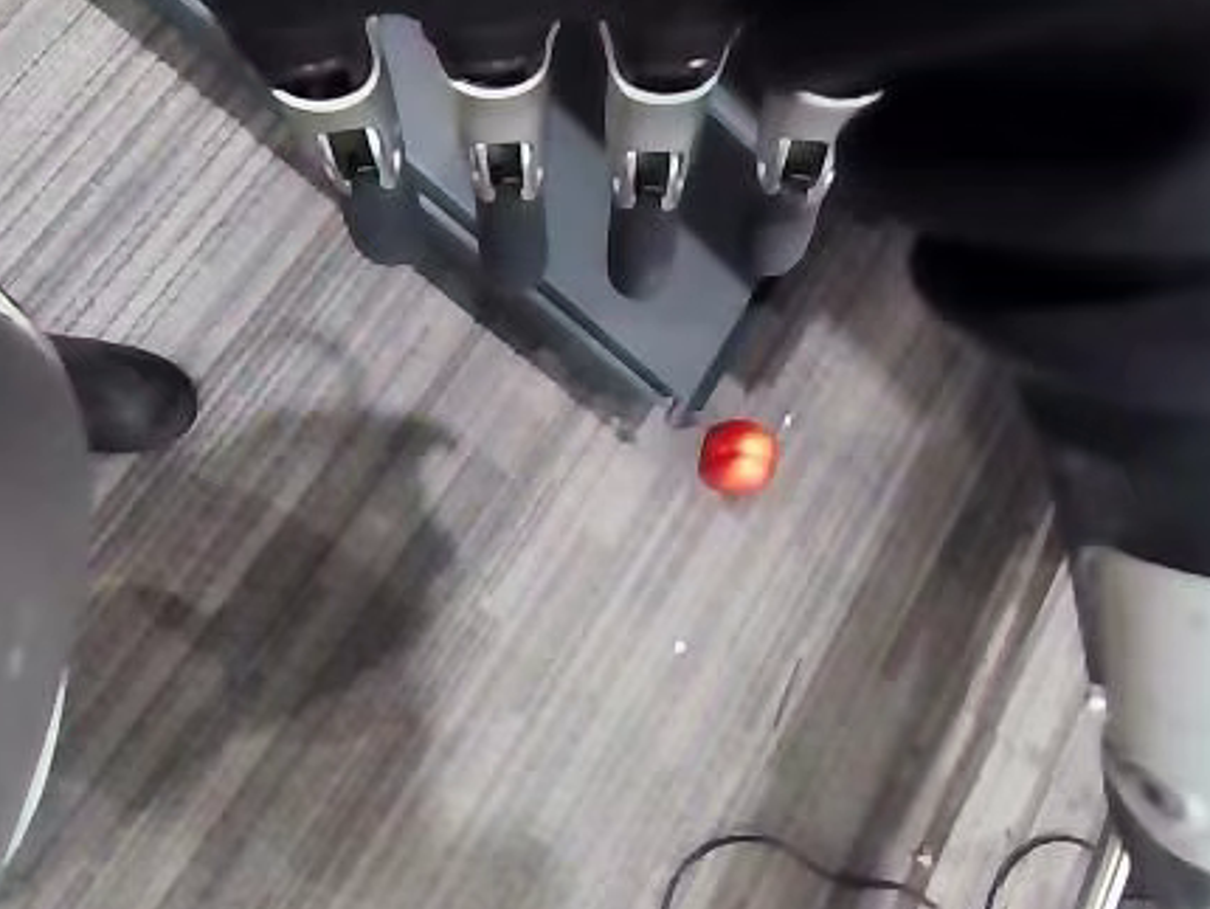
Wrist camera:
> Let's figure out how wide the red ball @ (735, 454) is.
approximately 7 centimetres
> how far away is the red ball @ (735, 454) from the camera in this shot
approximately 71 centimetres
